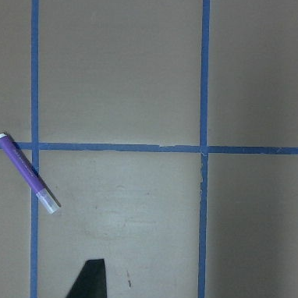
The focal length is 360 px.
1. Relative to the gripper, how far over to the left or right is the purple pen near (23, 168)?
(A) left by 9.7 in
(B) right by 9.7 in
(A) left by 9.7 in
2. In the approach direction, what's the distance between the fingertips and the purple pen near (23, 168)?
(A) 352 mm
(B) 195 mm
(A) 352 mm
